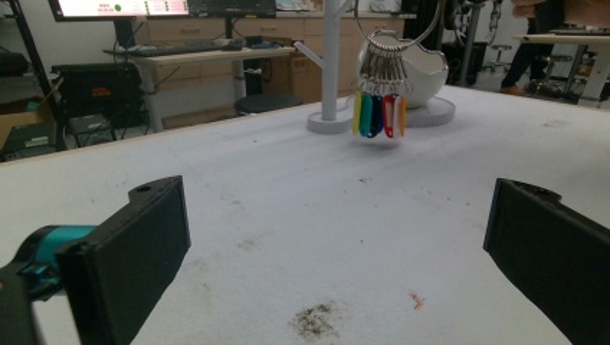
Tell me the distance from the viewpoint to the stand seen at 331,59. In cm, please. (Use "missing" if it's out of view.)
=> approximately 39.3cm
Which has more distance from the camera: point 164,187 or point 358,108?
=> point 358,108
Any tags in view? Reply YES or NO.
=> YES
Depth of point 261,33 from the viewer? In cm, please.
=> approximately 210.8cm
